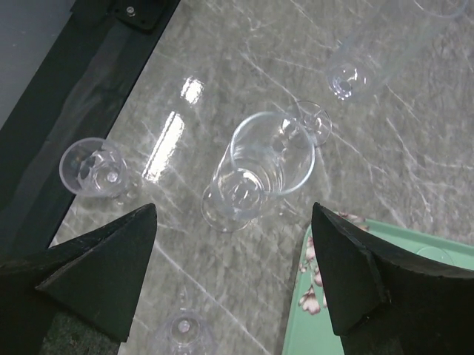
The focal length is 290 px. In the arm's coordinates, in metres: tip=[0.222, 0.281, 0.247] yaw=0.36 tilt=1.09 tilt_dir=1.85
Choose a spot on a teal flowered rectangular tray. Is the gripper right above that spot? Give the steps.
Teal flowered rectangular tray: pixel (309, 336)
Spot straight below the gripper: (211, 227)
Error right in the image ≈ 0.126 m
Error up in the image ≈ -0.135 m
Image right, in the arm's axes = (cos(yaw), sin(yaw)) = (cos(0.36), sin(0.36)) = (0.936, 0.352)
Image up, in the arm's axes = (-sin(yaw), cos(yaw)) = (-0.352, 0.936)
Move = error right × image right + error up × image up = 0.126 × (0.936, 0.352) + (-0.135) × (-0.352, 0.936) = (0.165, -0.082) m
Target = tip + move = (0.222, 0.281) + (0.165, -0.082) = (0.387, 0.199) m
Distance to move = √(0.165² + (-0.082)²) = 0.184 m
Lined up (within 0.02 m)? 0.184 ≥ 0.02, so no
